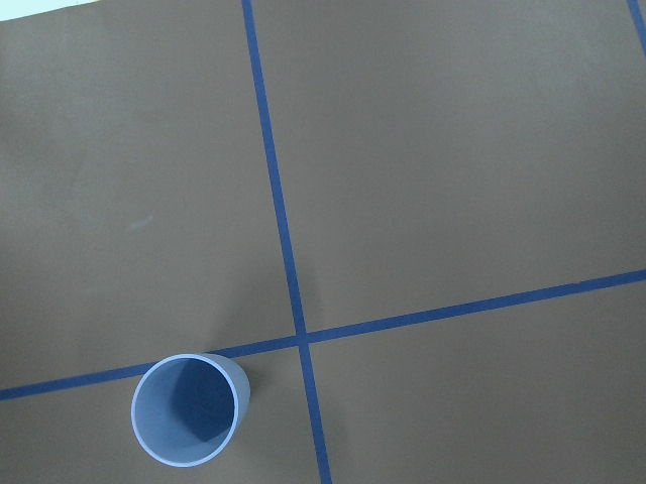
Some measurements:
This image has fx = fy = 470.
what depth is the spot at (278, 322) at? 17.7 inches.
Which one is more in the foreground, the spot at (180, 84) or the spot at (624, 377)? The spot at (624, 377).
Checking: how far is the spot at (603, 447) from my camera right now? 16.5 inches.
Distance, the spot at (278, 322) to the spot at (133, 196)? 7.7 inches.
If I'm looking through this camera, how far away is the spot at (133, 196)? 18.7 inches.
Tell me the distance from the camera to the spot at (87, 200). 18.8 inches.
